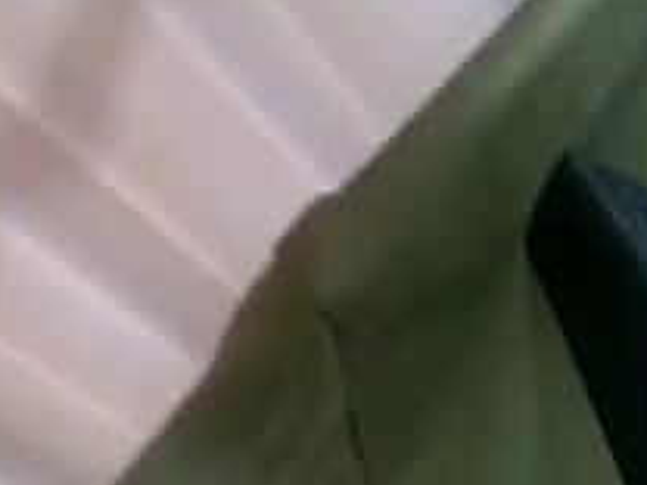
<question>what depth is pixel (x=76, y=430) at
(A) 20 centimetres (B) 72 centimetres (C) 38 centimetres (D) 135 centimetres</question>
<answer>B</answer>
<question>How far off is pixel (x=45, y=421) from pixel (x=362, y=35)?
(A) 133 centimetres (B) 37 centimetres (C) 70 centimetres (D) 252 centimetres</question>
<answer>B</answer>
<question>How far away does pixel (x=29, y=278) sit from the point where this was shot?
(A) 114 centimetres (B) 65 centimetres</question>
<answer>B</answer>
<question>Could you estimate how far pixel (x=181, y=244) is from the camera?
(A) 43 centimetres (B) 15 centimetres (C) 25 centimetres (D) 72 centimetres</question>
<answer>D</answer>
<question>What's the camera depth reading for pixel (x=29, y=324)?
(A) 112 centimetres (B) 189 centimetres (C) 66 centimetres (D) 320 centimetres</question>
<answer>C</answer>
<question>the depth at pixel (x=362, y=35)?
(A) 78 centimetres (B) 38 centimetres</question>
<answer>A</answer>
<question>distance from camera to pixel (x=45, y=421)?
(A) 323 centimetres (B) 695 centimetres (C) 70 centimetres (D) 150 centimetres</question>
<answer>C</answer>
